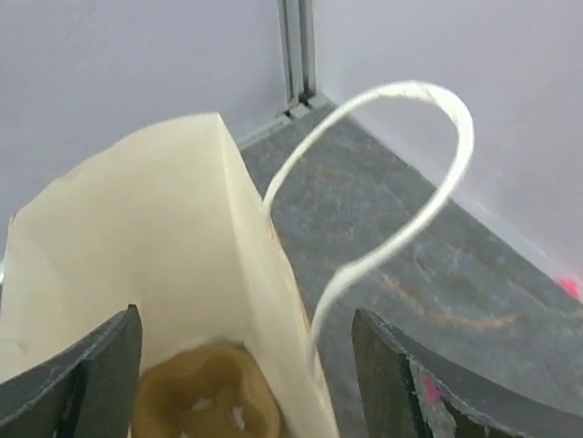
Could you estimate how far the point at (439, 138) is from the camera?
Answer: 55.9 cm
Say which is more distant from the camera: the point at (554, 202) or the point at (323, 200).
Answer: the point at (323, 200)
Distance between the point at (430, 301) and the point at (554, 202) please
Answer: 13.7 cm
